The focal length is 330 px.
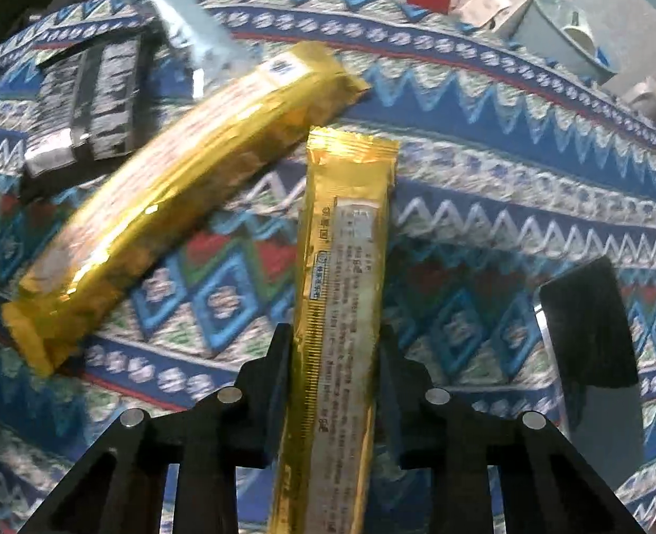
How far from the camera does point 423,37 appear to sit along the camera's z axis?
15.2cm

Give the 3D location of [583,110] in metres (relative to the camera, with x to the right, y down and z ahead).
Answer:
(0.177, -0.106, 0.155)

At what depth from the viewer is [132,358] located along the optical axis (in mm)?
117

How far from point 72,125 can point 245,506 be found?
18.4 cm

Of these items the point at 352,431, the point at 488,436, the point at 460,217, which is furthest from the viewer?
the point at 460,217

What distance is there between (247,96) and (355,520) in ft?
0.524

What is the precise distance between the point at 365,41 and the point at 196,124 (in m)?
0.110

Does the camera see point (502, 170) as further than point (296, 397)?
Yes

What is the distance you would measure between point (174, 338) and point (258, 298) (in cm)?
4.0

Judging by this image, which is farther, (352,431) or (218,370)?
(218,370)

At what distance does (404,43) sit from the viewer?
5.97 inches

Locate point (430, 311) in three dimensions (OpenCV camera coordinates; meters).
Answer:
(0.044, 0.019, 0.135)

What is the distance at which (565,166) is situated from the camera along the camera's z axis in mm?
155

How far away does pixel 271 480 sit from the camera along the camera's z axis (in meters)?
0.110

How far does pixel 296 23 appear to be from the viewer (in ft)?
0.488

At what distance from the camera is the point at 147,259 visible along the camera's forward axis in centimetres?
11.9

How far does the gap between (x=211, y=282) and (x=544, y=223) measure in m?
0.170

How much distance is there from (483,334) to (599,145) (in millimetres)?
164

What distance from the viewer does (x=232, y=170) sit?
122 mm

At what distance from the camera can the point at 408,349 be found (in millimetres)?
131

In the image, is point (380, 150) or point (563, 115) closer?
point (380, 150)

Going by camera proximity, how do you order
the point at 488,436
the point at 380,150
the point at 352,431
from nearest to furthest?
1. the point at 488,436
2. the point at 352,431
3. the point at 380,150

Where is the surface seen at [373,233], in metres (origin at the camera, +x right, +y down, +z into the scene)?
(0.016, -0.011, 0.110)
